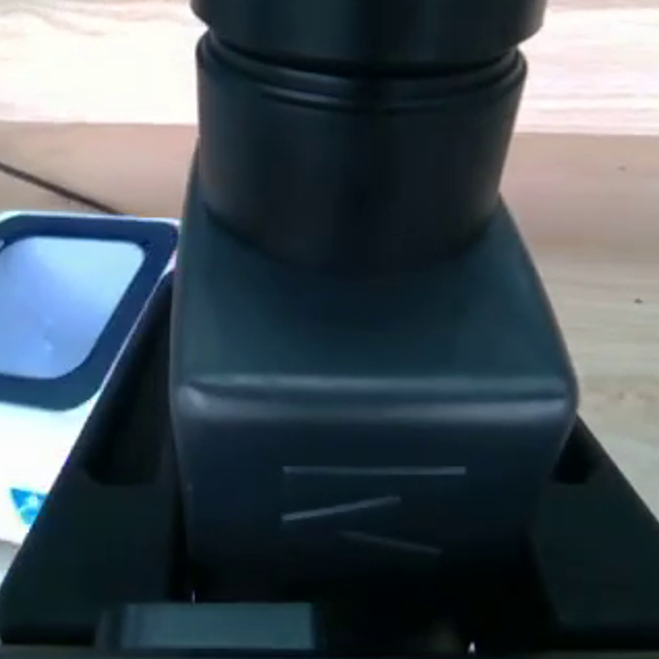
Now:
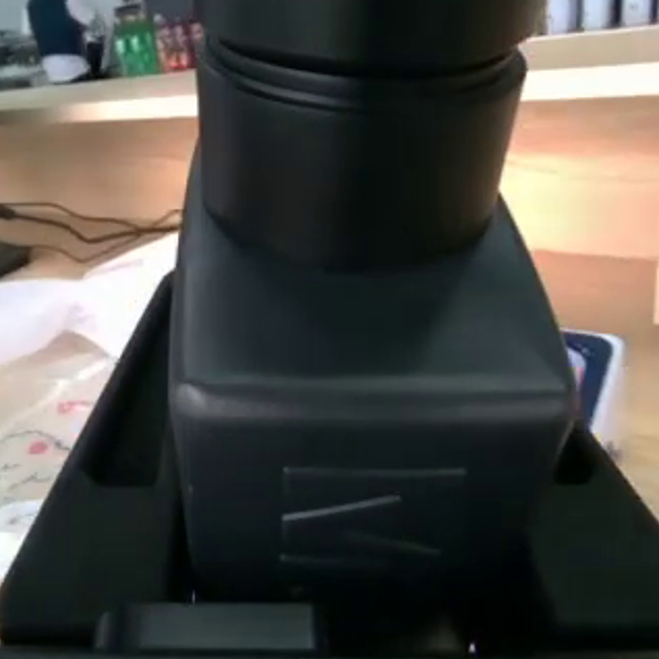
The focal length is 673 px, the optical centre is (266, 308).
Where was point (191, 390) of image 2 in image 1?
on the gripper
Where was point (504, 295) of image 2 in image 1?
on the gripper
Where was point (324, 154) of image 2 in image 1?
on the gripper
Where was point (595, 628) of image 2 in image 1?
on the gripper
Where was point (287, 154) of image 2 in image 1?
on the gripper
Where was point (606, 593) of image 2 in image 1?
on the gripper
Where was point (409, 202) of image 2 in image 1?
on the gripper
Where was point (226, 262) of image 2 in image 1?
on the gripper
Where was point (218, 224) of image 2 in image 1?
on the gripper
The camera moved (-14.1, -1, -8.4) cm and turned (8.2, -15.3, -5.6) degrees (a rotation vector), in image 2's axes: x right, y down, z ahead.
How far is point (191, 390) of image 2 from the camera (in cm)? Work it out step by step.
Same point in image 1: it moves with the camera, so can't triangulate
Depth ≈ 6.0 cm
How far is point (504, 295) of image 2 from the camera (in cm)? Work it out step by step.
Same point in image 1: it moves with the camera, so can't triangulate
Depth ≈ 6.8 cm
